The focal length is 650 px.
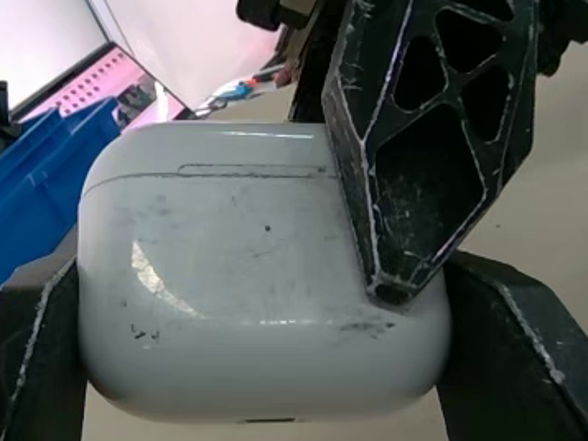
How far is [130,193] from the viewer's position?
0.281 ft

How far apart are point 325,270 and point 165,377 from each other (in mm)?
24

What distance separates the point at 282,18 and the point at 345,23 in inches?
1.59

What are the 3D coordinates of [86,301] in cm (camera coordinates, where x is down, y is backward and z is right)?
(1.1, -8.2, -2.7)

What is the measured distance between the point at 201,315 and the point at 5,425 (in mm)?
26

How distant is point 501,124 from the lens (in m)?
0.08

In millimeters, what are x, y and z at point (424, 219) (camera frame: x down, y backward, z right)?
(0, -82, 16)

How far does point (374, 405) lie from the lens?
8.4cm

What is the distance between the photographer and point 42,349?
2.78 inches

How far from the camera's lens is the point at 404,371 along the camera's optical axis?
8.2cm

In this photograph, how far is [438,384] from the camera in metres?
0.09

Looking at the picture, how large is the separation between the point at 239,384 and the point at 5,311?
0.097 ft

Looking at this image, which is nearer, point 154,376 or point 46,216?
point 154,376

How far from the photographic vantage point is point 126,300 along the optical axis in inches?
3.07

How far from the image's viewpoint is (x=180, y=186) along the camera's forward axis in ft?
0.29

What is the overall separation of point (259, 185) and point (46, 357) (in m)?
0.04

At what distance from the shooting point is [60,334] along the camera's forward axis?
77 mm

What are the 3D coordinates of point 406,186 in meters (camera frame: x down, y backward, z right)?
(-0.004, -0.083, 0.014)

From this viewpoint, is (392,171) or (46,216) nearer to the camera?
(392,171)

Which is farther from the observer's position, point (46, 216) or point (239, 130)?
point (46, 216)

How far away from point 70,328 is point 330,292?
34 mm
